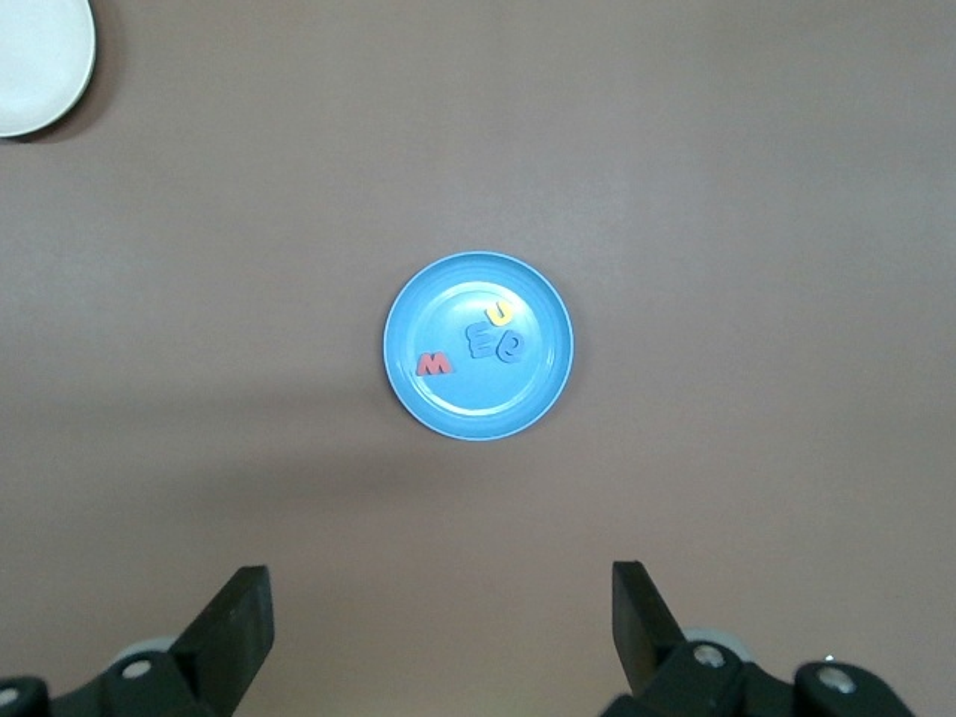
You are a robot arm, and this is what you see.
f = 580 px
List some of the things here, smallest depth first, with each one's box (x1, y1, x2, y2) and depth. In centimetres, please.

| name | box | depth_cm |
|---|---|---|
| red letter M | [417, 351, 453, 376] | 61.5 |
| blue plate | [384, 252, 574, 441] | 61.8 |

